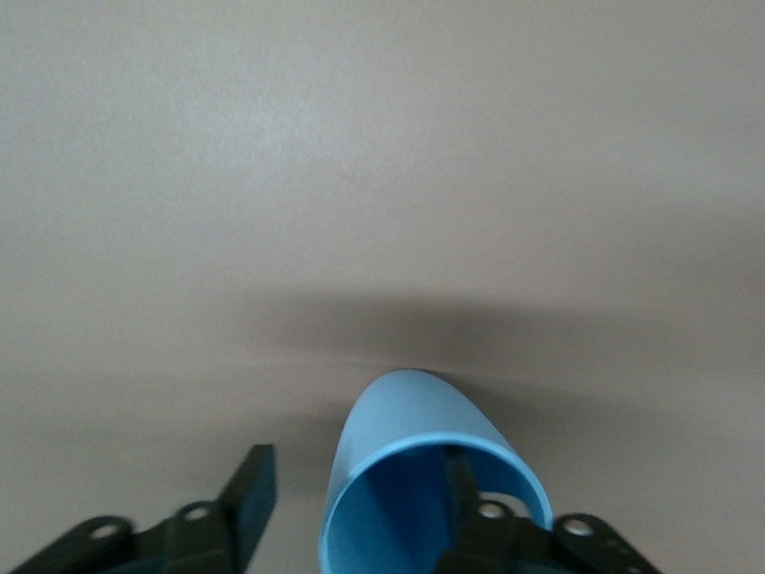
### Work out how far the gripper fingertips are from the blue cup @ (424,480). If something is missing from the image, reply "NOT_FOUND".
0.083 m

